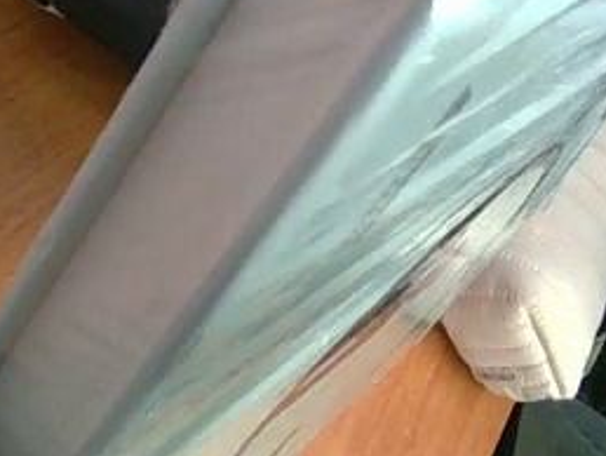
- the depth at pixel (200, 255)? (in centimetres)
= 7.5
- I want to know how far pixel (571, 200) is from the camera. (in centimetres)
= 48.6
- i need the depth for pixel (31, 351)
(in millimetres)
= 88
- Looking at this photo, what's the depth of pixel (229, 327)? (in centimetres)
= 8.4
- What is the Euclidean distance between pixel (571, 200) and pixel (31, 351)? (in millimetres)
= 431
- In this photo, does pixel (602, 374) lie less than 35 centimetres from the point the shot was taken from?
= no
